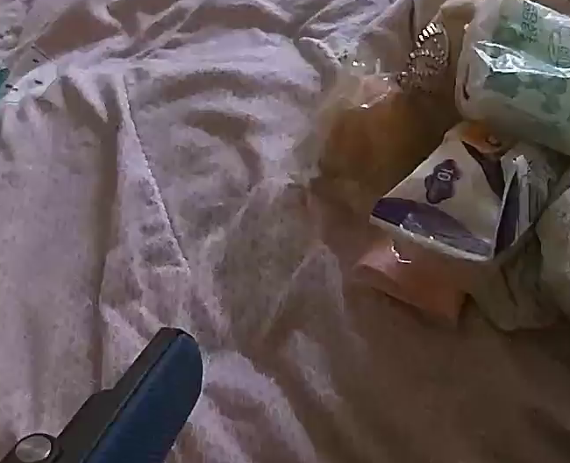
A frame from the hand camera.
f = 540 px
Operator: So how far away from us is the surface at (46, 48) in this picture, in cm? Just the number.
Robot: 30.7
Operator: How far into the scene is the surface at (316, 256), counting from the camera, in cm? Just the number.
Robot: 21.5
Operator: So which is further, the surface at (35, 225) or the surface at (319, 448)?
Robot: surface at (35, 225)
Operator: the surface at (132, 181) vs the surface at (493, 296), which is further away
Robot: surface at (132, 181)
